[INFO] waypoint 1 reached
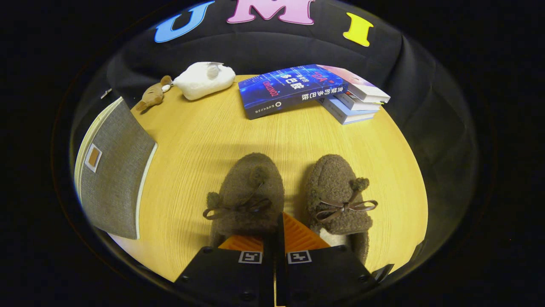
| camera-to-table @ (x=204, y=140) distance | 10 inches |
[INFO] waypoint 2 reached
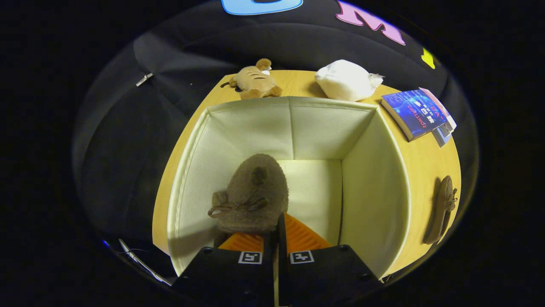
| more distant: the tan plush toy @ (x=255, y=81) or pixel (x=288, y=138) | the tan plush toy @ (x=255, y=81) |
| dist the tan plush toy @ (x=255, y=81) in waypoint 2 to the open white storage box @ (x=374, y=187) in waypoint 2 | 15 inches |
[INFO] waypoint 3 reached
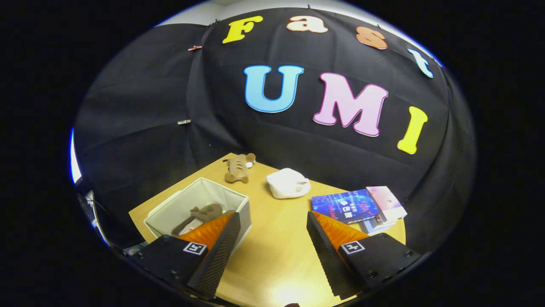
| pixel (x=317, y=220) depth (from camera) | 5 inches |
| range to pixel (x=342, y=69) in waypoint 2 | 10 inches |
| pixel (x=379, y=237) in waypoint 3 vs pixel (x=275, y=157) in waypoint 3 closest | pixel (x=379, y=237) in waypoint 3 |
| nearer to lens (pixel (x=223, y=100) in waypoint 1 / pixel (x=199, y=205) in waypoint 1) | pixel (x=199, y=205) in waypoint 1 |
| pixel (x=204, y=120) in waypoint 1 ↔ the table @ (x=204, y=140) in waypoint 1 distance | 3 inches |
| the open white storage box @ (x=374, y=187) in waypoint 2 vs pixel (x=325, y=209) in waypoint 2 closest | the open white storage box @ (x=374, y=187) in waypoint 2 |
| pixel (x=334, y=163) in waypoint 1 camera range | 7 inches |
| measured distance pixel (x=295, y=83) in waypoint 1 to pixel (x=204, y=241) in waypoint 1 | 16 inches |
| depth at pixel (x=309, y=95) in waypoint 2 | 14 inches |
